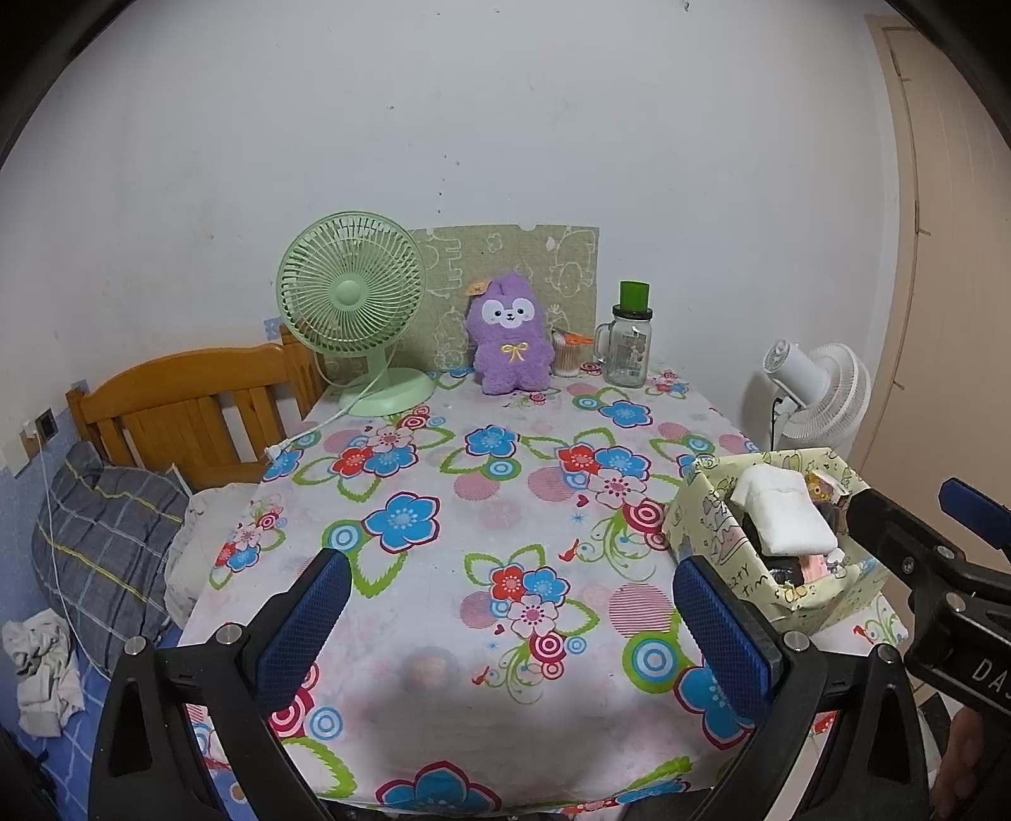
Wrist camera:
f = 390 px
Give me the width of the purple plush toy, please. Measure in cm. Leave out the unit.

12.1

Find the distance between the green cap and the camera. Measure in cm. Leave out the unit.

60.7

Work out which of the green desk fan and the purple plush toy is closer to the camera.

green desk fan

